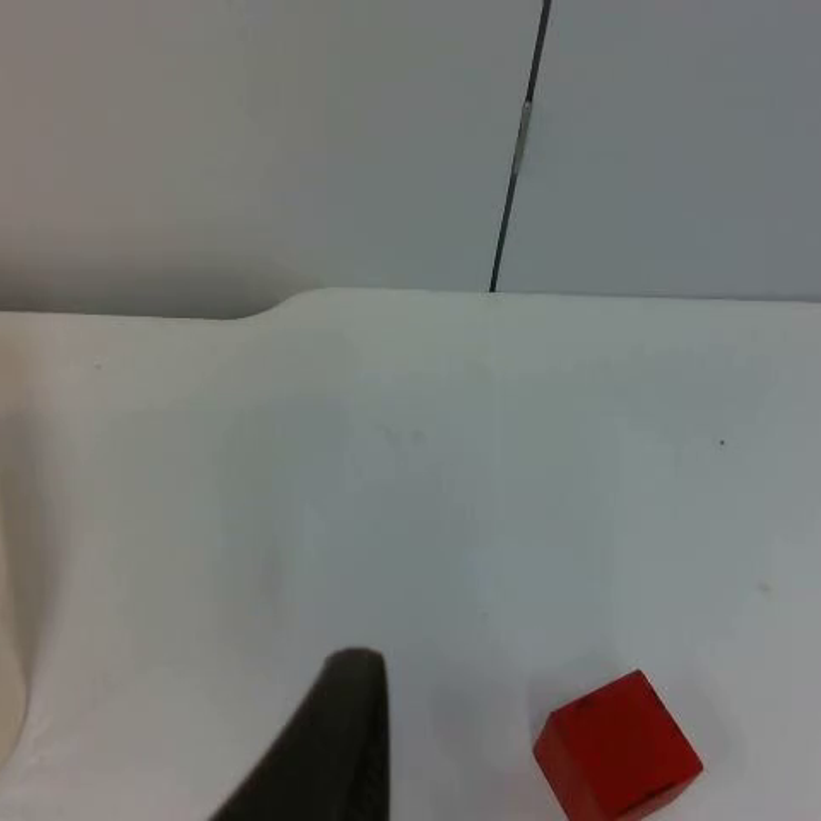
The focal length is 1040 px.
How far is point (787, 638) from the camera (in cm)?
54.8
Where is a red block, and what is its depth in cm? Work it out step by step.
Location: (614, 748)
Endpoints: (553, 790), (674, 721)
Apparent size = √((674 - 553)² + (790 - 721)²) = 139 px
Physical size ≈ 6.5 cm
Depth = focal length · physical size / apparent size = 1040 · 6.5 / 139 = 48.6 cm
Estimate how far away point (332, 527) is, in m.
0.563
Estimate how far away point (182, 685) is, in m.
0.504
